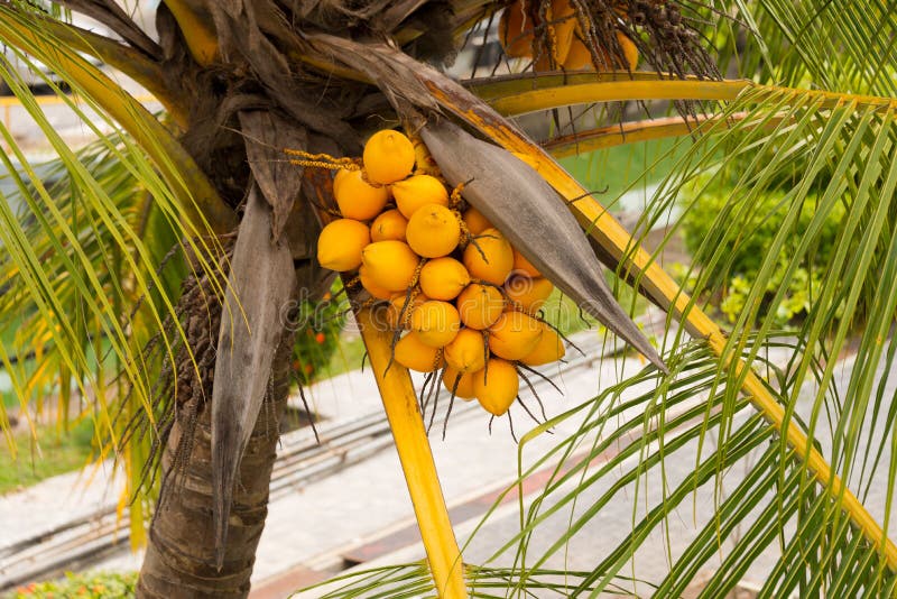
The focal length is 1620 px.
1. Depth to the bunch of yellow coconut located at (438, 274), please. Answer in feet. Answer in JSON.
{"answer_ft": 15.2}
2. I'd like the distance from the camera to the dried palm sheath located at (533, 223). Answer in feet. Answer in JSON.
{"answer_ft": 14.9}
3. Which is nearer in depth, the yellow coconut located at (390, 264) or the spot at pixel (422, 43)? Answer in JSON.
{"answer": "yellow coconut located at (390, 264)"}
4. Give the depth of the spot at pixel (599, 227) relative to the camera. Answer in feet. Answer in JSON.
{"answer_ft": 15.8}
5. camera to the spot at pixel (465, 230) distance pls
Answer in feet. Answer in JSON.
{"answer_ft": 15.3}
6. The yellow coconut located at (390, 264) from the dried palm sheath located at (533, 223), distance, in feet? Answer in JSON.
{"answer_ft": 1.4}
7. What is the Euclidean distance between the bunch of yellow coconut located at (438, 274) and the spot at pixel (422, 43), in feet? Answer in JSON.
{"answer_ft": 4.1}
